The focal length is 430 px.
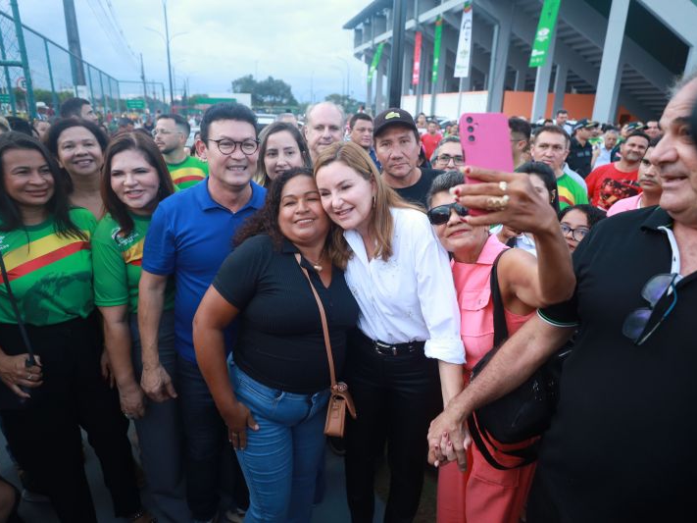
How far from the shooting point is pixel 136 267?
2.43 meters

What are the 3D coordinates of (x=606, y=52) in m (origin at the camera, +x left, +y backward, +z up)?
(-8.55, -14.32, 6.92)

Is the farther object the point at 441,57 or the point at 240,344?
the point at 441,57

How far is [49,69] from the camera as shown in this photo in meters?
8.86

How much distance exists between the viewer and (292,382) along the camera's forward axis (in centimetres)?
205

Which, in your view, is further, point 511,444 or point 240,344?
point 240,344

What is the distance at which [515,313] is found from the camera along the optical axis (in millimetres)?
1865

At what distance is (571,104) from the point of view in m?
23.4

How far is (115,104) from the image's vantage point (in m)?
19.8

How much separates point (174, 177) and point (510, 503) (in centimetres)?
405

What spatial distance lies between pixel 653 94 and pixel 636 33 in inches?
169

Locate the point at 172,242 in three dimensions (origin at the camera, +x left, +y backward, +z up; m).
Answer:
(0.94, -2.29, 0.10)

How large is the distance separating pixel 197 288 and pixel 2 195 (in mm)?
1102

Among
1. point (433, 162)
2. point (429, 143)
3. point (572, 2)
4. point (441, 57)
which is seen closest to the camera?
point (433, 162)

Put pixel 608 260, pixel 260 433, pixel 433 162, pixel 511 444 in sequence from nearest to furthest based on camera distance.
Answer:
pixel 608 260 → pixel 511 444 → pixel 260 433 → pixel 433 162

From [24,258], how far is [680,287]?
276 centimetres

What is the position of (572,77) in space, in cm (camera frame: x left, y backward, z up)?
(-1443, -2788, 1190)

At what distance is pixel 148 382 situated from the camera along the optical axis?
235 centimetres

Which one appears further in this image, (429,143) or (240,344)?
(429,143)

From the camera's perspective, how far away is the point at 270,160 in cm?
347

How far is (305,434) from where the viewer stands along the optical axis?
2.24m

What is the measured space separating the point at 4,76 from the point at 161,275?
5696 mm

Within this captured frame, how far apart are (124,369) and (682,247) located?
8.42ft
